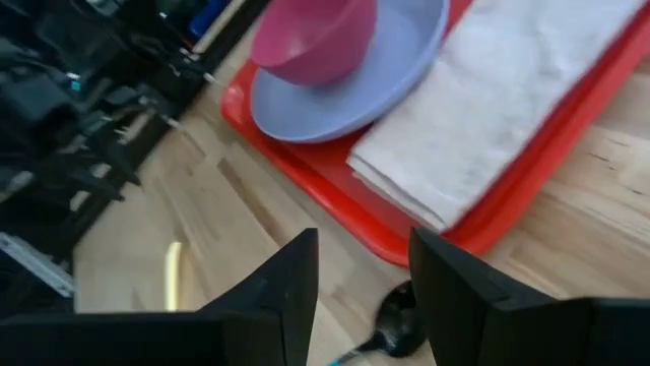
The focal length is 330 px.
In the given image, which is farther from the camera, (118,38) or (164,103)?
(164,103)

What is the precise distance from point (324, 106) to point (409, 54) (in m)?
0.106

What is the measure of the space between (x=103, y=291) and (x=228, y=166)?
0.897ft

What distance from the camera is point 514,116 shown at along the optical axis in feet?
0.791

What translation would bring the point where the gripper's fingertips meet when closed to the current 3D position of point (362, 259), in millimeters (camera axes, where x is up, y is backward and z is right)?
(-43, -161, 16)

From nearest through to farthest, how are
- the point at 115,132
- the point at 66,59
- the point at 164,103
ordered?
the point at 115,132 < the point at 66,59 < the point at 164,103

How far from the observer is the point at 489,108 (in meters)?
0.257

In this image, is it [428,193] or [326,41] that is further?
[326,41]

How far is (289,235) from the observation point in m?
0.328

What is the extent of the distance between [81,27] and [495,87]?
57.9cm

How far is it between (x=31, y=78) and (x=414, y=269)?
40.3 centimetres

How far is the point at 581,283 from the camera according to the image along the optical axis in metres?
0.185

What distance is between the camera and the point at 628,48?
0.204m

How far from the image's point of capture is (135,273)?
457mm

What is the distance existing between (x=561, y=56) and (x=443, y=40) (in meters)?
0.108

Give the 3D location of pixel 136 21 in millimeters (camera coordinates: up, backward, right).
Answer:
(401, -806, -479)

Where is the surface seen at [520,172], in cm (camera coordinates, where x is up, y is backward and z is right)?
(0.8, -22.3, 13.0)

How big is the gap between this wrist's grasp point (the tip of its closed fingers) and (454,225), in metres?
0.141

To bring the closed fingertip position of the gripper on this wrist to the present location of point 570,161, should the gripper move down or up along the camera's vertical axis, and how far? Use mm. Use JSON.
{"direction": "up", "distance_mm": 34}

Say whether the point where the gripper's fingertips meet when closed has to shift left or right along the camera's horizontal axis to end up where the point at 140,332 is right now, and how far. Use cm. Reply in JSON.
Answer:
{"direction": "left", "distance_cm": 3.1}

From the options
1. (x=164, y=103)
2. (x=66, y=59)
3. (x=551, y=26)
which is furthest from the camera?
(x=164, y=103)

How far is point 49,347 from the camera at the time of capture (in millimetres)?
35

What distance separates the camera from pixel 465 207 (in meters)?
0.225

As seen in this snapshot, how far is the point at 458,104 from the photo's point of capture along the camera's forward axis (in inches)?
10.80

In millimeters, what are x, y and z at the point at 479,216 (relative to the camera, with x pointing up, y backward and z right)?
(-22, -226, 103)

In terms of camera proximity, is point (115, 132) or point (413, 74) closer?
point (413, 74)

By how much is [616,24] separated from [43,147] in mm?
514
